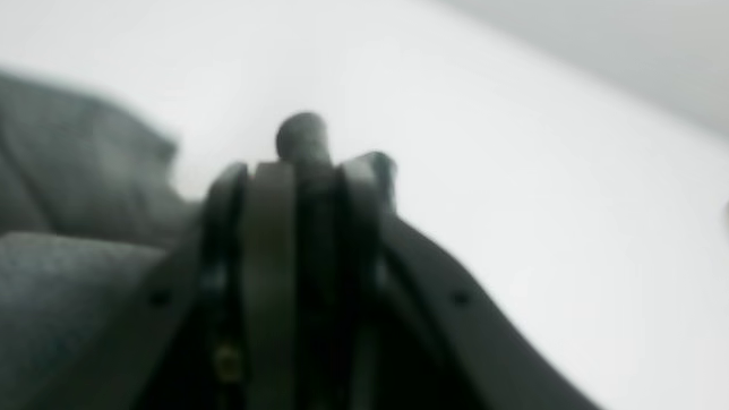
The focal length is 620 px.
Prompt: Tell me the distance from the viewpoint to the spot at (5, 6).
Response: Approx. 38 centimetres.

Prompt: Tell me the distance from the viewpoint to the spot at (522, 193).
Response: Approx. 45 centimetres.

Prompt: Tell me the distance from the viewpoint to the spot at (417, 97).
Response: Approx. 47 centimetres.

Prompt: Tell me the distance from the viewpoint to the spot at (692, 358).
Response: Approx. 43 centimetres.

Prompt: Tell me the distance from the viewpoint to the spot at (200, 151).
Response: Approx. 38 centimetres.

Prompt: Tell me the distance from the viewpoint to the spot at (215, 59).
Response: Approx. 42 centimetres.

